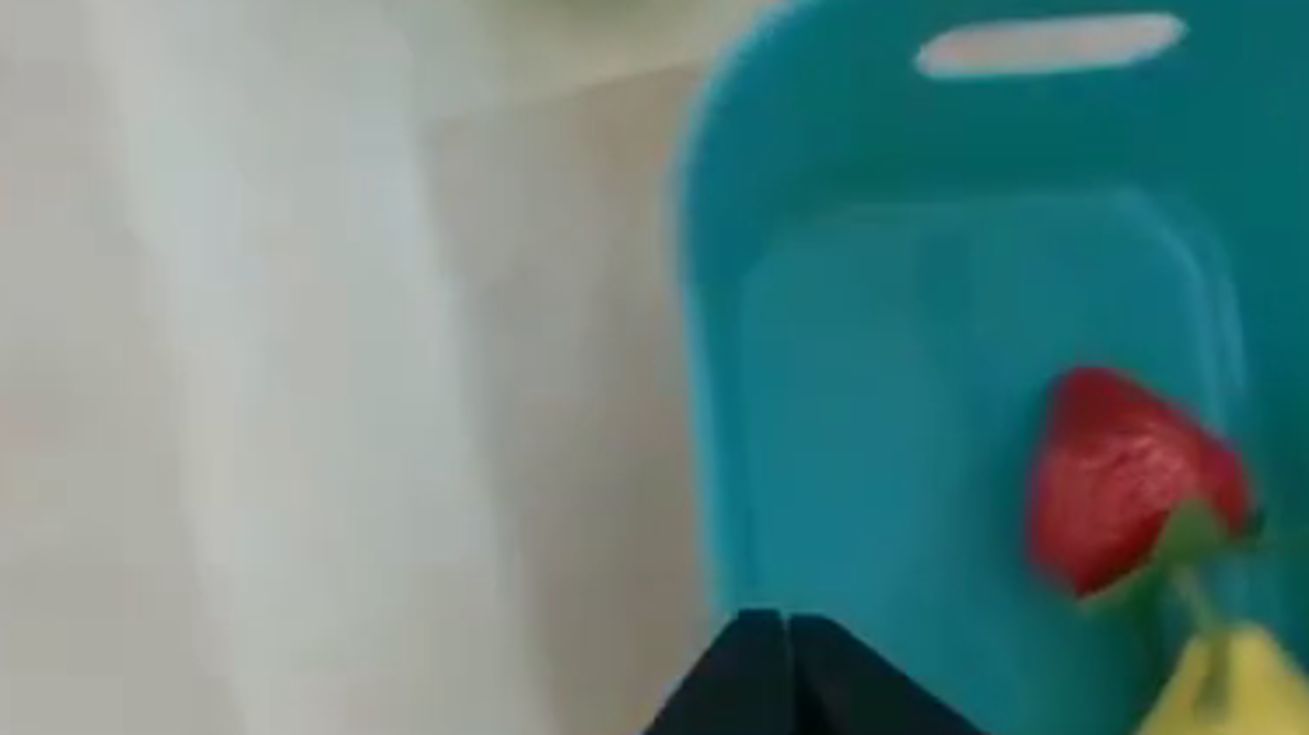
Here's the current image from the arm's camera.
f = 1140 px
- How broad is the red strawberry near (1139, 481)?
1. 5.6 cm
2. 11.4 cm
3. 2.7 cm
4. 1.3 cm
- 3.
